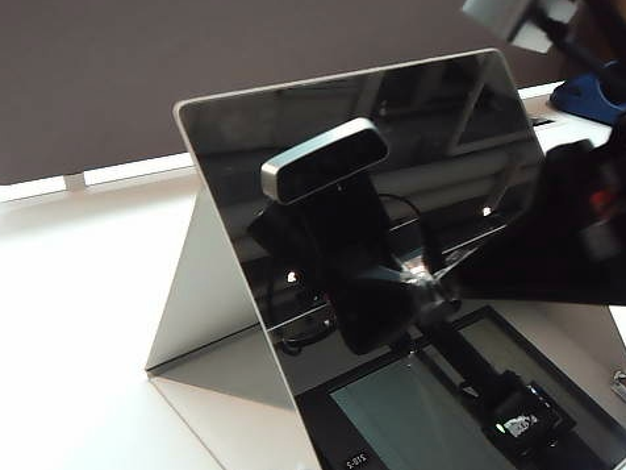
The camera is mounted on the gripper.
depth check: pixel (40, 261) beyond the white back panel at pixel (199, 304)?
Yes.
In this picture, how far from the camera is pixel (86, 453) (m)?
0.335 m.
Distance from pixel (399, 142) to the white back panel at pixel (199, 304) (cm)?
14.9 cm.
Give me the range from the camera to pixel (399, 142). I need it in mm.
283 mm.
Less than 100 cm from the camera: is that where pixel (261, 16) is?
Yes.
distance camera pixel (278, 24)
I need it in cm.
76.2 cm.
